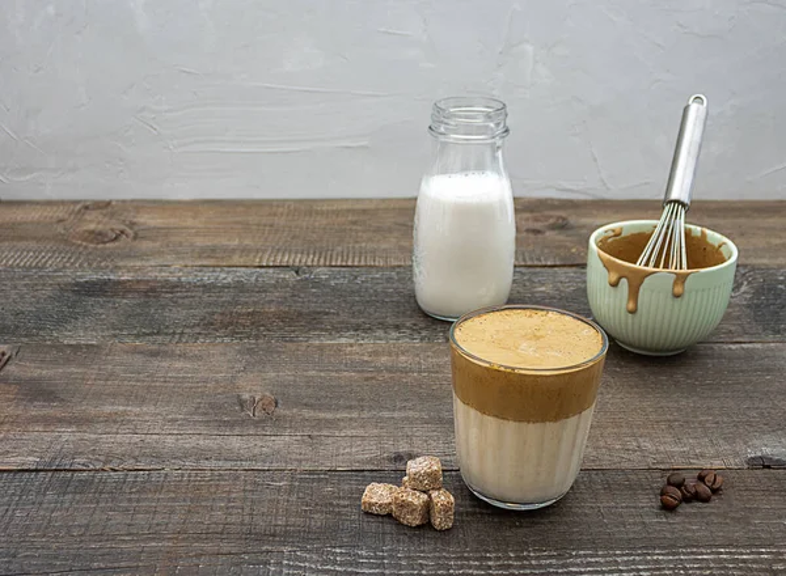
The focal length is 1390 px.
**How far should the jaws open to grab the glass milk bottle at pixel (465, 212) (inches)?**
2.5 in

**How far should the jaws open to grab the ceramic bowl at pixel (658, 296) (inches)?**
3.5 in

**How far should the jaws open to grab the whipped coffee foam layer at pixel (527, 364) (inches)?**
3.1 in

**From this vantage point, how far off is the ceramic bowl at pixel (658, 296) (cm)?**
87.0 cm

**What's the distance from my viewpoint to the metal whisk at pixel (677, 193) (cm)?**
90.5 cm

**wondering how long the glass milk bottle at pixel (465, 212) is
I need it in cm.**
14.8 cm

